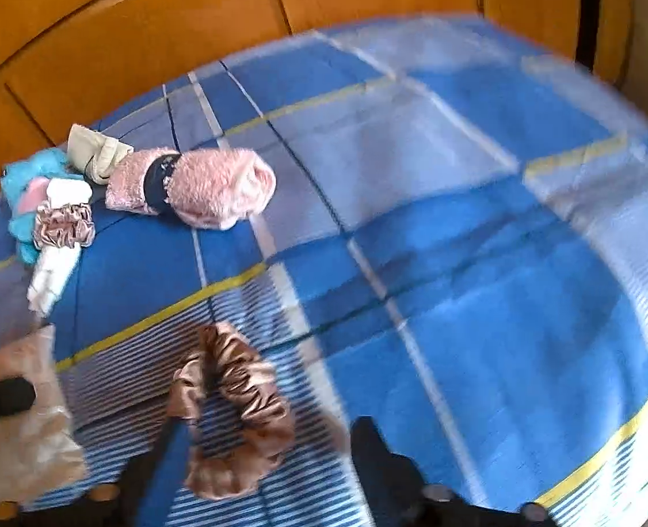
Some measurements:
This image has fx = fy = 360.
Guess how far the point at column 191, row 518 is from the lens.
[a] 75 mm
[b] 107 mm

[b] 107 mm

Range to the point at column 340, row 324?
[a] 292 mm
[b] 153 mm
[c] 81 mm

[b] 153 mm

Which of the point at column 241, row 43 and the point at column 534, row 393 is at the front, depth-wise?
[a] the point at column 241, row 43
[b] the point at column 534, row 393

[b] the point at column 534, row 393

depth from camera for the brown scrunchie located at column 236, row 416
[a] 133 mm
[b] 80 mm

[a] 133 mm

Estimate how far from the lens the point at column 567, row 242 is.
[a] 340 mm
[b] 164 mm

[b] 164 mm

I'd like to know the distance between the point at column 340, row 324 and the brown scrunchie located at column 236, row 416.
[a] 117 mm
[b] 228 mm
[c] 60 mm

[c] 60 mm

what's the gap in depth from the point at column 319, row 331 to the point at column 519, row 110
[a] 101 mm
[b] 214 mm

[a] 101 mm

